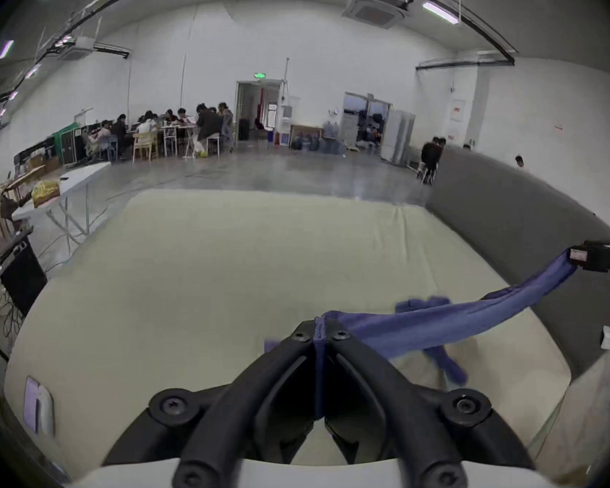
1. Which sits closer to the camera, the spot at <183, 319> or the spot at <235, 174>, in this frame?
The spot at <183, 319>.
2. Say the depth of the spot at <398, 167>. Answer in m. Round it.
5.8 meters.
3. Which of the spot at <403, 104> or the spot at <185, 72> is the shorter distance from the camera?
The spot at <185, 72>.
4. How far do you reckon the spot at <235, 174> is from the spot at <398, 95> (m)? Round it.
6.3 meters.
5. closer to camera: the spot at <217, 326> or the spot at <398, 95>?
The spot at <217, 326>.
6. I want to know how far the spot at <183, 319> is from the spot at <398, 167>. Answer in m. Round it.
6.8 meters.
